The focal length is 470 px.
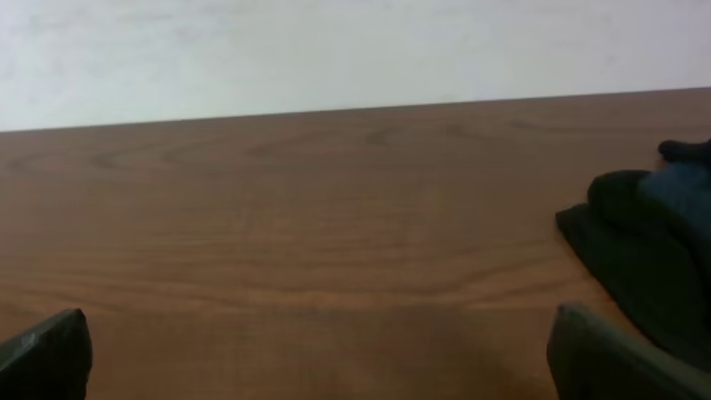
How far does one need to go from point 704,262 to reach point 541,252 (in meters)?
0.095

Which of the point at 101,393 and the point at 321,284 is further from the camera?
the point at 321,284

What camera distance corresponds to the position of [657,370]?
72 millimetres

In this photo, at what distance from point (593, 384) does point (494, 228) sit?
30.9cm

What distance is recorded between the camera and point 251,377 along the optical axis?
0.923ft

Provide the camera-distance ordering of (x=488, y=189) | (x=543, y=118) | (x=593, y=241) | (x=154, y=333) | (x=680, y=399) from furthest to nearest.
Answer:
(x=543, y=118), (x=488, y=189), (x=593, y=241), (x=154, y=333), (x=680, y=399)

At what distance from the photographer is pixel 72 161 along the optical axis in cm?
52.3

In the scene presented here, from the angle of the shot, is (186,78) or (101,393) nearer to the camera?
(101,393)

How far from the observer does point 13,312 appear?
1.087 feet

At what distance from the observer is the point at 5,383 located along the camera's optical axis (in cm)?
6.9

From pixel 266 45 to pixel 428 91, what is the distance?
0.203 meters

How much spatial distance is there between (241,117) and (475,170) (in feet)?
1.008

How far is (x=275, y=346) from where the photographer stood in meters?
0.299

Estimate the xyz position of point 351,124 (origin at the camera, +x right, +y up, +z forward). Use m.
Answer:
(-0.005, 0.090, 0.553)

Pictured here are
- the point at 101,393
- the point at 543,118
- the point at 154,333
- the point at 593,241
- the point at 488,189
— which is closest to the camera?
the point at 101,393

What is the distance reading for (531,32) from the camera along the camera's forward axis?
535 mm

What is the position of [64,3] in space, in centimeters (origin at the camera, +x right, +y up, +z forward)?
(-34.8, 23.5, 51.5)

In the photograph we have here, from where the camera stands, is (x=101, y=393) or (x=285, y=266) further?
(x=285, y=266)

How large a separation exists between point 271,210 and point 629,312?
0.908ft

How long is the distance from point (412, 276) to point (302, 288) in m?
0.079

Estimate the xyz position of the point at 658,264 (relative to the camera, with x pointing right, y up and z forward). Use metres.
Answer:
(0.202, -0.042, 0.332)

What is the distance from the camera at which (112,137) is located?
572 millimetres

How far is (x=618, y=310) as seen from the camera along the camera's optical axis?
1.026 ft
